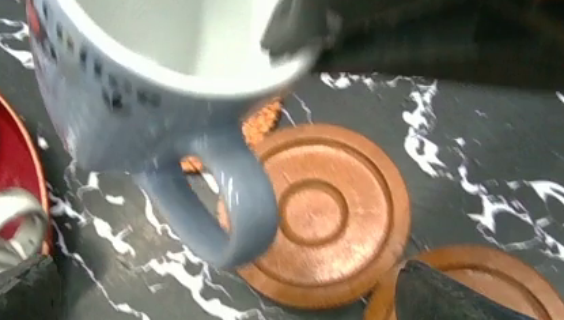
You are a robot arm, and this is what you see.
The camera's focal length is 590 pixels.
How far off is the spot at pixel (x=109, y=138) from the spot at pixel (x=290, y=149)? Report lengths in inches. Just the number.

9.0

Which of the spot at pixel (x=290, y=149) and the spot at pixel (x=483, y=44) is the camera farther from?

spot at pixel (x=290, y=149)

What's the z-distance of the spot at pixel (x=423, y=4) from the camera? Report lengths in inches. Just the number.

3.6

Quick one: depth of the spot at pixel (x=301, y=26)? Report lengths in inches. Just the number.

4.7

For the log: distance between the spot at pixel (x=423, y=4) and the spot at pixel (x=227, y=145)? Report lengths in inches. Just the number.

2.1

